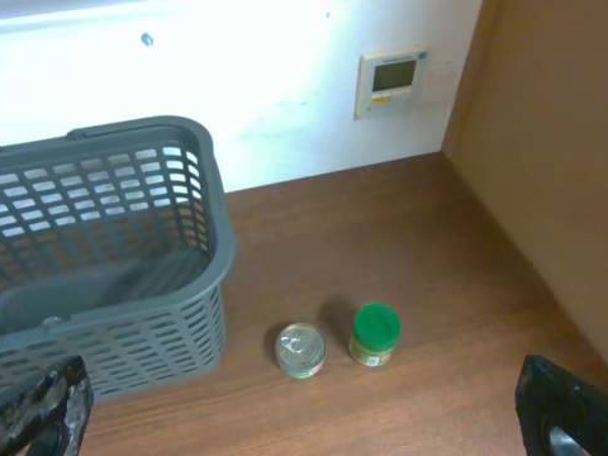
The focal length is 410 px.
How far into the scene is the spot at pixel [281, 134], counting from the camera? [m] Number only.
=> 0.786
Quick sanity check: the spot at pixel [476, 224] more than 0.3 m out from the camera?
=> yes
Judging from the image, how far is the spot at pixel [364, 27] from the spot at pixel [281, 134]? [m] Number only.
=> 0.238
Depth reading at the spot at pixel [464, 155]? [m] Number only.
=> 0.873
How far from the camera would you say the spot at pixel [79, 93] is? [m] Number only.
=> 0.627
